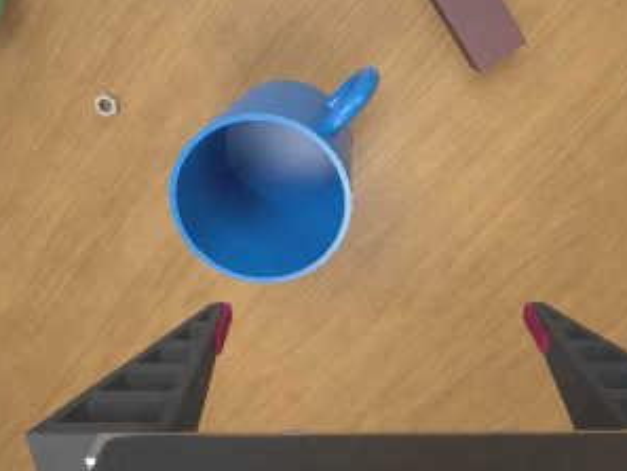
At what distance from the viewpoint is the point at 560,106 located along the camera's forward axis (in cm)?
32.0

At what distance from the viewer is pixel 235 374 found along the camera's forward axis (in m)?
0.428

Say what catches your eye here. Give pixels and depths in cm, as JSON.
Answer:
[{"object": "mug", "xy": [271, 180], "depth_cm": 35.2}, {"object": "nut", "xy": [102, 108], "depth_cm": 34.0}]

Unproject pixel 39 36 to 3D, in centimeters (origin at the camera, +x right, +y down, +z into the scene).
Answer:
(-17.1, -12.5, 32.8)

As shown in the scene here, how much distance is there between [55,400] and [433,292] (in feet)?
1.033

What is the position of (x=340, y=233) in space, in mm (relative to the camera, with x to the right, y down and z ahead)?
(14, -2, 253)

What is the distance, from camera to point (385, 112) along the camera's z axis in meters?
0.331

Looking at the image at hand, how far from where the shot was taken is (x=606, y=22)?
0.972 ft

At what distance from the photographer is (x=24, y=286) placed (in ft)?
1.333

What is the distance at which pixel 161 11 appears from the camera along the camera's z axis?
1.034 feet

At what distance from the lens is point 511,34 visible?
280mm

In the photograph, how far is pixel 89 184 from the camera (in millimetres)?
368
